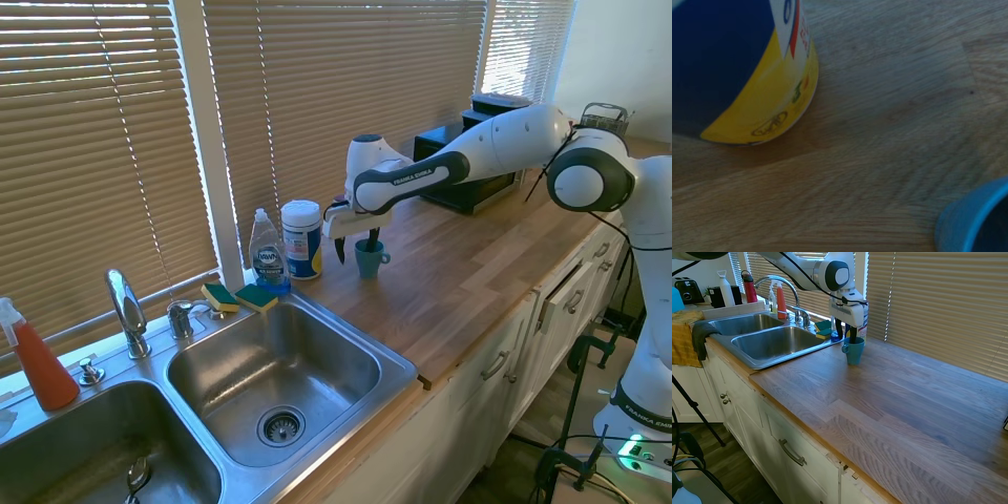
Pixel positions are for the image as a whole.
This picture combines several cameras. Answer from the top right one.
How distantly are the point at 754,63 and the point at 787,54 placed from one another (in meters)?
0.023

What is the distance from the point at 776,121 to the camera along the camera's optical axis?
189 mm

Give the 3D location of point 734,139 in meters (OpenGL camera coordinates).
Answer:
(-0.061, -0.008, -0.185)

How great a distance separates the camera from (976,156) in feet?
0.722

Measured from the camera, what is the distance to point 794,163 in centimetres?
22.5

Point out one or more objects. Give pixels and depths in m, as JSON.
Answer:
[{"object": "white-and-yellow wipes canister", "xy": [747, 67], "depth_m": 0.122}]

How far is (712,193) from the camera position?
0.224 meters

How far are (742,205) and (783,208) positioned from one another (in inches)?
1.11

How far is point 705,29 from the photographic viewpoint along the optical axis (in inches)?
3.80

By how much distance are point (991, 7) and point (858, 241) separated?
0.194 metres

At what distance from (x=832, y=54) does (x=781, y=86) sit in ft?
0.291

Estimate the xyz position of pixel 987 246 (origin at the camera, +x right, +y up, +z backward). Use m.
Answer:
(0.091, -0.075, -0.199)

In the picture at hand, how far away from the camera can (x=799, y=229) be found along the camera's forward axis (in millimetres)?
218

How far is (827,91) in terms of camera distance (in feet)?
0.764

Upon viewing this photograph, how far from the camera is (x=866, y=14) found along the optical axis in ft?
0.790

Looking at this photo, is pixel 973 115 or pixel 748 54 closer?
pixel 748 54

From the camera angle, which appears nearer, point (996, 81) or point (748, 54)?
point (748, 54)
